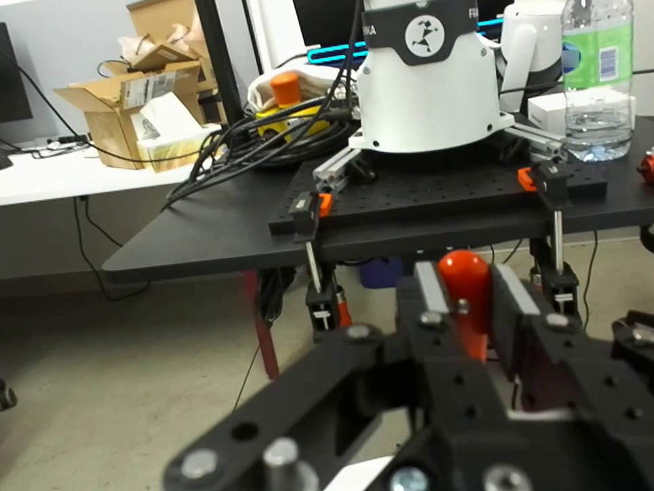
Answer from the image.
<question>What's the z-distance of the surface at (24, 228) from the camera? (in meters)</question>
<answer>2.30</answer>
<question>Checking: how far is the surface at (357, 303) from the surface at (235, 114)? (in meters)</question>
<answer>1.19</answer>
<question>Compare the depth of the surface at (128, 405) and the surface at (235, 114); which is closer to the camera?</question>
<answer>surface at (235, 114)</answer>
